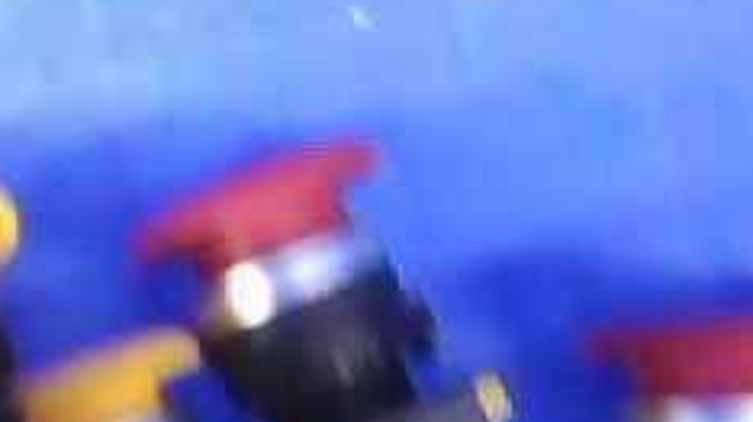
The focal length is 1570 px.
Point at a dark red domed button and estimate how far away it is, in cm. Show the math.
Location: (275, 204)
Opposite edges: (135, 256), (379, 164)
Size in pixels = √((379 − 135)² + (256 − 164)²) = 261 px
True size ≈ 3.6 cm
Depth = focal length × true size / size in pixels = 1570 × 3.6 / 261 = 21.7 cm
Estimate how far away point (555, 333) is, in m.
0.24
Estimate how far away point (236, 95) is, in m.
0.24
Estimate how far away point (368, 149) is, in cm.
21.6
